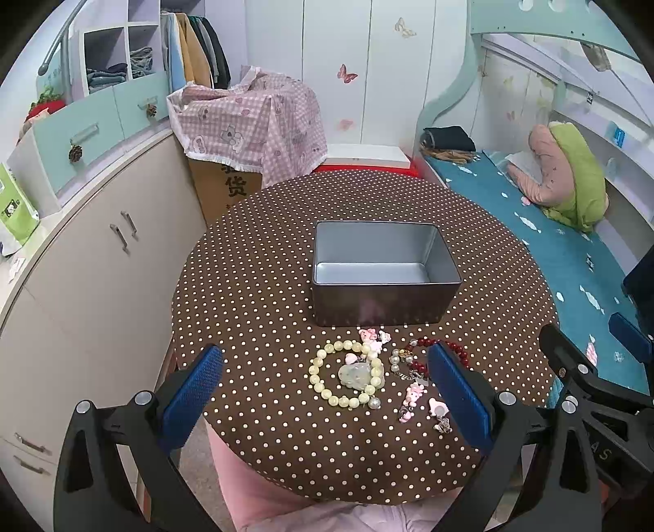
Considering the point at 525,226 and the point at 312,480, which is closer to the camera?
the point at 312,480

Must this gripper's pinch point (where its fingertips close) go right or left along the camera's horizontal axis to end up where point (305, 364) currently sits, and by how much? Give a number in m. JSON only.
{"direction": "left", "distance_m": 0.022}

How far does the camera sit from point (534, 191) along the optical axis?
104.9 cm

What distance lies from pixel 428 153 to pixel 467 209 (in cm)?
119.4

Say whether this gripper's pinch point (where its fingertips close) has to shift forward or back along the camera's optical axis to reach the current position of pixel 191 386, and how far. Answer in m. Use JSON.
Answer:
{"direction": "back", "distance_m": 0.054}

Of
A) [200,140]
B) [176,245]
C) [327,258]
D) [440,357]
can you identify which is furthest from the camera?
[176,245]

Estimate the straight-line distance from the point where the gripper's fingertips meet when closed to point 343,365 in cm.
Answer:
11.3

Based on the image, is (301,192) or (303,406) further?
(301,192)

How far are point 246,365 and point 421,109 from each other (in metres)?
1.804

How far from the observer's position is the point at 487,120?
4.309 ft

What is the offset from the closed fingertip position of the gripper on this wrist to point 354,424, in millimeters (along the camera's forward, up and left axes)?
(67, -99, -24)

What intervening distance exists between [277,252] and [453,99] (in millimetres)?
1722

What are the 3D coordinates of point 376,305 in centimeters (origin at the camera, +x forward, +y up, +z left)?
(23.9, -2.9, -4.6)

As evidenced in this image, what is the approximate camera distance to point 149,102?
674mm

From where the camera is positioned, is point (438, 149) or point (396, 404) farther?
point (438, 149)

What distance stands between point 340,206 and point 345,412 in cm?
33.0

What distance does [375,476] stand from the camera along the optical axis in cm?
16.2

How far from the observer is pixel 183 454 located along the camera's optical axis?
66.2 cm

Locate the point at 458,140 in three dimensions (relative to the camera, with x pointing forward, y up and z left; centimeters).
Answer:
(127.3, 84.1, -82.0)

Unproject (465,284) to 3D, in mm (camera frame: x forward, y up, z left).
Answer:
(307, -14, -186)

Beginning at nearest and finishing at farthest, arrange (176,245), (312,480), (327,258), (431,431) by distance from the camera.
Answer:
(312,480)
(431,431)
(327,258)
(176,245)

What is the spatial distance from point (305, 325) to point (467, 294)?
0.692 feet

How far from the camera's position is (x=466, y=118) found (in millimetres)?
1342

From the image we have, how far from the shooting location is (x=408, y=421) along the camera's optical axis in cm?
19.6

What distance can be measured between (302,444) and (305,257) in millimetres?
234

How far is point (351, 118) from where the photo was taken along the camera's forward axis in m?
1.461

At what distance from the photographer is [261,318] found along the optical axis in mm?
275
